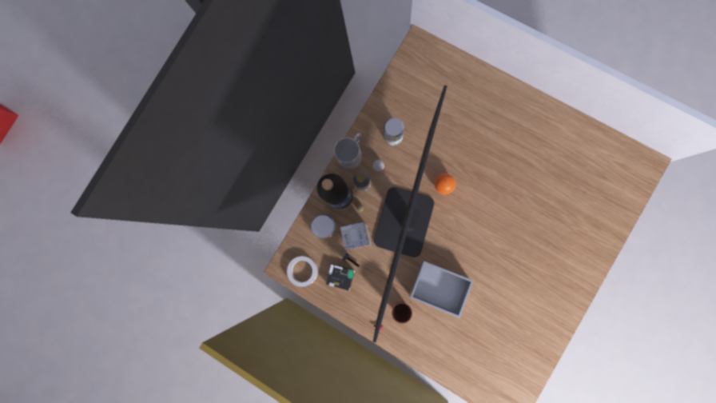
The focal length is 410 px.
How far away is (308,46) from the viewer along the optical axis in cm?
166.1

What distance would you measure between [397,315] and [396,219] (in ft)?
1.065

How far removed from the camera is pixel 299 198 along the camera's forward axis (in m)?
2.373

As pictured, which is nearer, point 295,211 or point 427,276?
point 427,276

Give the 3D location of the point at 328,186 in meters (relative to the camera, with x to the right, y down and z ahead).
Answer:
(-0.082, -0.042, 1.161)

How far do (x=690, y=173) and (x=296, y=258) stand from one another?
7.152ft

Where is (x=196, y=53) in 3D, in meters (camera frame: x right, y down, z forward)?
(-0.421, -0.385, 1.075)

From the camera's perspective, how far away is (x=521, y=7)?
2.380 m

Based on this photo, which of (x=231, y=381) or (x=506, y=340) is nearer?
(x=506, y=340)

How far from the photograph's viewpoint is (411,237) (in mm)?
1427

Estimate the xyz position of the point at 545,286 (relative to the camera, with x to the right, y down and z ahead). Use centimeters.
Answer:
(63.1, 28.7, 138.5)

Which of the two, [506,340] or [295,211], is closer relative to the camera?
[506,340]

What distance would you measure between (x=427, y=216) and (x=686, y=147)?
0.833 m

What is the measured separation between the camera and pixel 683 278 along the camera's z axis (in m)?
2.165

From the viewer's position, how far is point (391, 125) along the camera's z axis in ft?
4.454

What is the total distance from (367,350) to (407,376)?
0.818ft

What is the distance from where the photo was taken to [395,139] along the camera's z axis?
138.6 centimetres

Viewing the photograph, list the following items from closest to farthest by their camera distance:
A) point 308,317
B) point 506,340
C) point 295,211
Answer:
point 506,340 → point 308,317 → point 295,211

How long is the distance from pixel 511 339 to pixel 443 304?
0.811 ft

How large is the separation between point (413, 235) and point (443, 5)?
0.753 meters

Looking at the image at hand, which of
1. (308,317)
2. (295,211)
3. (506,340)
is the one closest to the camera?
(506,340)

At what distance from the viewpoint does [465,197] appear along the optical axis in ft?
4.709

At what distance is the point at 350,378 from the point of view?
169.6cm
